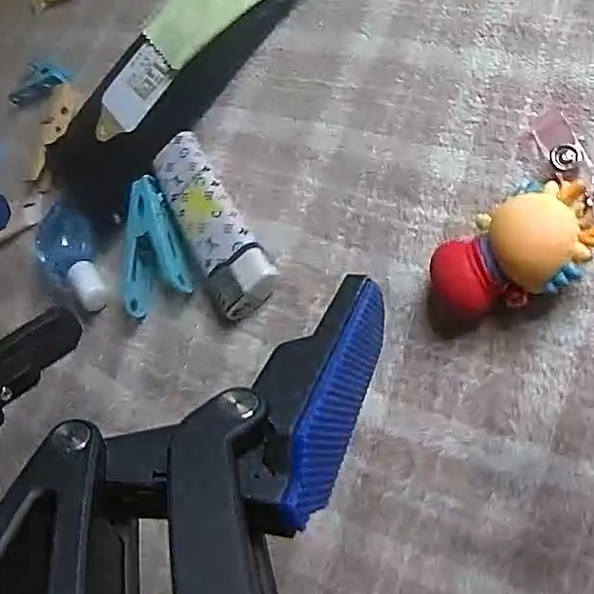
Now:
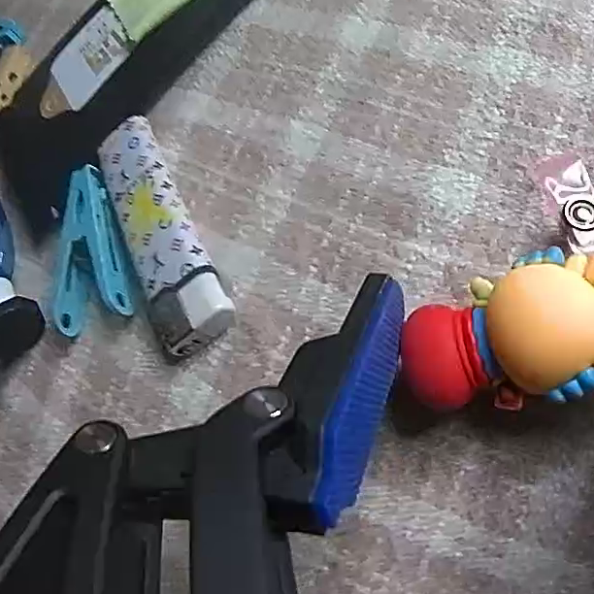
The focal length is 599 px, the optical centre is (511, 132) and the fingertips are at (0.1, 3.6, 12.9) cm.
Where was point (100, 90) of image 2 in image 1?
[149, 113]
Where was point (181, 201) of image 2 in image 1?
[228, 195]
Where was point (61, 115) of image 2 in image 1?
[116, 138]
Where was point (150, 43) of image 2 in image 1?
[190, 70]
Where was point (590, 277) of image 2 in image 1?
[563, 197]
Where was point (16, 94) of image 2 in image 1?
[69, 125]
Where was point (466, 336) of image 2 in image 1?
[476, 257]
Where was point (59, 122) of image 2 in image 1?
[114, 143]
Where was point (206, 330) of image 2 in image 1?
[255, 293]
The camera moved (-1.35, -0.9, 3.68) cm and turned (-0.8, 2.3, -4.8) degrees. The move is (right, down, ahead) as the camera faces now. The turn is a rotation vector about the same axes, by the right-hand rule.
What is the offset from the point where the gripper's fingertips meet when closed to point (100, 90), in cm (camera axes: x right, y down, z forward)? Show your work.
Match in image 1: (149, 113)
Lens distortion: too large to triangulate
Depth by eye ≈ 17.4 cm
Right of the camera ≈ -14.5 cm
Down from the camera ≈ -1.5 cm
From the fingertips = (right, down, depth) - fingertips = (-14.5, -1.5, 17.4) - (0.1, 3.6, 12.9) = (-14.6, -5.1, 4.5) cm
Would the fingertips close on that exact spot? no
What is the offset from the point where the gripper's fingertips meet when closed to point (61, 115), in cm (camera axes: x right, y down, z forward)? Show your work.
Match in image 1: (116, 138)
Lens distortion: too large to triangulate
Depth by eye ≈ 17.2 cm
Right of the camera ≈ -16.3 cm
Down from the camera ≈ -0.6 cm
From the fingertips = (right, down, depth) - fingertips = (-16.3, -0.6, 17.2) - (0.1, 3.6, 12.9) = (-16.4, -4.2, 4.3) cm
Would the fingertips close on that exact spot? no
